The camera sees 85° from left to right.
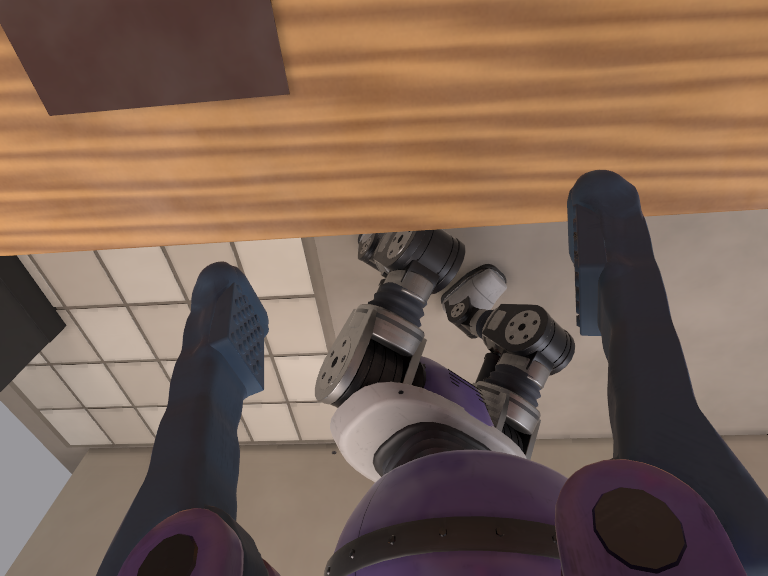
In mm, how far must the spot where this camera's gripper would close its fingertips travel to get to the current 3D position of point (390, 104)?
132

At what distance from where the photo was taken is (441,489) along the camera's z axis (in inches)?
17.81

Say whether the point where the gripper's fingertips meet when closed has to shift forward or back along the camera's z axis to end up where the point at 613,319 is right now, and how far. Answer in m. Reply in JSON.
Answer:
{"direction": "back", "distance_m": 0.054}

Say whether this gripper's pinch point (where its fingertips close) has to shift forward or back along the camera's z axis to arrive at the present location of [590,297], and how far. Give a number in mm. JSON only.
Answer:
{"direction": "back", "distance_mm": 41}

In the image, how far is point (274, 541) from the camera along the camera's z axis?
1470mm

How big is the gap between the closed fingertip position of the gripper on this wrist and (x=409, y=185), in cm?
13.4

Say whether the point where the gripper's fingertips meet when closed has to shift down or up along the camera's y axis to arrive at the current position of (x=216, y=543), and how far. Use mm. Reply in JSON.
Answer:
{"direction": "down", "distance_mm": 48}

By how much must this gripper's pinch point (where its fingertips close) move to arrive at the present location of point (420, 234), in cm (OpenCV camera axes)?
(6.0, -8.7, 62.2)

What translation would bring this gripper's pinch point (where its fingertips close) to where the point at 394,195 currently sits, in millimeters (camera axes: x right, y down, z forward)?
(1, -48, 127)

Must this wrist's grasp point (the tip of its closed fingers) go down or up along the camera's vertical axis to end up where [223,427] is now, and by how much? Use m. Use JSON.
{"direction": "down", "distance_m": 0.042}

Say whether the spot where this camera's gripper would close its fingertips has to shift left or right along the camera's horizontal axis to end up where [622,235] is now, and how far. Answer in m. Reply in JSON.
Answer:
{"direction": "right", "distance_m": 0.049}

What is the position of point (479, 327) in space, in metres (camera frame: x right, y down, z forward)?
(0.247, 0.102, 1.083)

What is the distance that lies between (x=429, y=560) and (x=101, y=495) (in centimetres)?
181.8

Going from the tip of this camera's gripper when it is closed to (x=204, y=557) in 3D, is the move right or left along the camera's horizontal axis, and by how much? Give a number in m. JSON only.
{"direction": "left", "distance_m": 0.032}

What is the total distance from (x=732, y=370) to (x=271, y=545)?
1.694 meters

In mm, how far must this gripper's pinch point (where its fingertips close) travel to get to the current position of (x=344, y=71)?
138

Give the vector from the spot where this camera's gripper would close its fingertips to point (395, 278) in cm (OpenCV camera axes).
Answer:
(1.6, -0.8, 64.3)

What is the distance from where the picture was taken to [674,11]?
201 mm

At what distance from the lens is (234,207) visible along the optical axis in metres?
0.271

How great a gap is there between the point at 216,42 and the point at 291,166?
0.072 m
